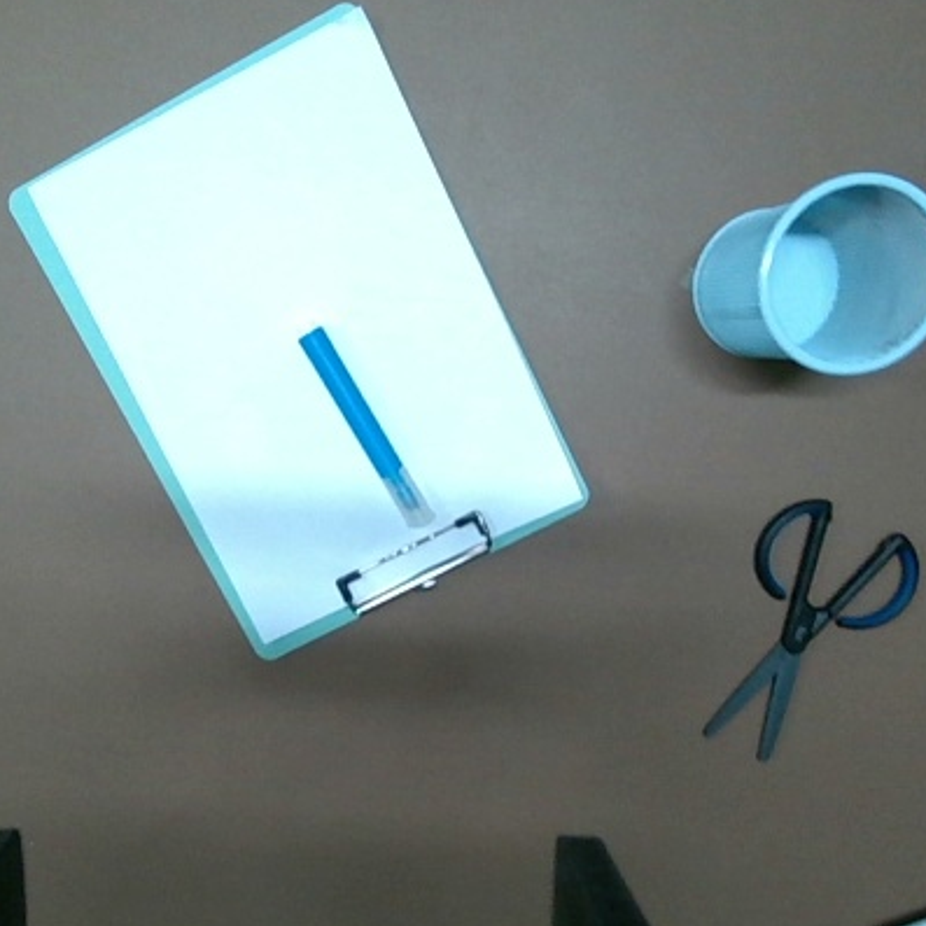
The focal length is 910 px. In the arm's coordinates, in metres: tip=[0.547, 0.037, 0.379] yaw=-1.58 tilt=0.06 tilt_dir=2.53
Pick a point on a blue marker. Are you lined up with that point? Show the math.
Blue marker: at (330, 365)
Going straight down, the gripper lands at: (354, 527)
Offset right in the picture ≈ -0.012 m
Offset up in the picture ≈ 0.094 m
Picture right, in the arm's axes = (cos(yaw), sin(yaw)) = (cos(-1.58), sin(-1.58)) = (-0.009, -1.000)
Picture up, in the arm's axes = (-sin(yaw), cos(yaw)) = (1.000, -0.009)
Move = offset right × picture right + offset up × picture up = -0.012 × (-0.009, -1.000) + 0.094 × (1.000, -0.009) = (0.094, 0.011) m
Target = tip + move = (0.547, 0.037) + (0.094, 0.011) = (0.641, 0.048) m
Length of the move = √(0.094² + 0.011²) = 0.095 m
Lined up (within 0.02 m)? 0.095 ≥ 0.02, so no
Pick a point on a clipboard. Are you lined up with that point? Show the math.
Clipboard: at (271, 211)
Going straight down, the gripper lands at: (354, 527)
Offset right in the picture ≈ -0.043 m
Offset up in the picture ≈ 0.180 m
Picture right, in the arm's axes = (cos(yaw), sin(yaw)) = (cos(-1.58), sin(-1.58)) = (-0.009, -1.000)
Picture up, in the arm's axes = (-sin(yaw), cos(yaw)) = (1.000, -0.009)
Move = offset right × picture right + offset up × picture up = -0.043 × (-0.009, -1.000) + 0.180 × (1.000, -0.009) = (0.180, 0.041) m
Target = tip + move = (0.547, 0.037) + (0.180, 0.041) = (0.727, 0.078) m
Length of the move = √(0.180² + 0.041²) = 0.185 m
Lined up (within 0.02 m)? 0.185 ≥ 0.02, so no
